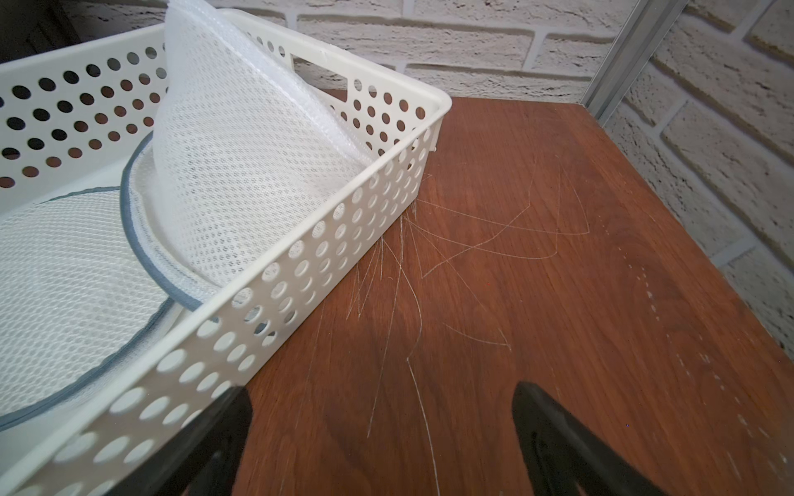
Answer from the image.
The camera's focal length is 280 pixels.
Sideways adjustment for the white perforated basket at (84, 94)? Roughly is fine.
Left 23 centimetres
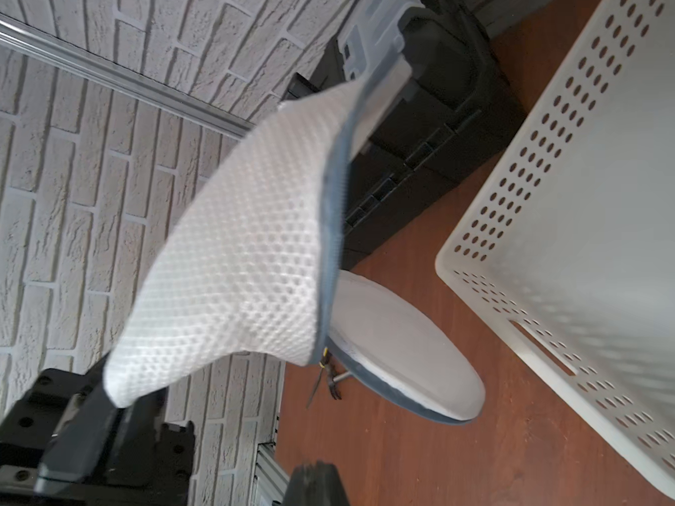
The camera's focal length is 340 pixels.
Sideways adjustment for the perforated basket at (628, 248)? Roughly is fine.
Right 27 centimetres
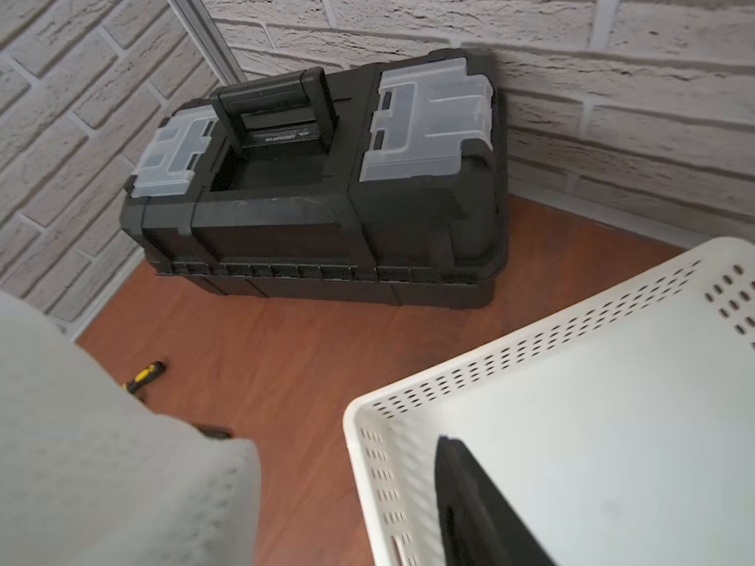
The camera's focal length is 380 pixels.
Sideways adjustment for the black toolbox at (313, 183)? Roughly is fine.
Left 4 centimetres
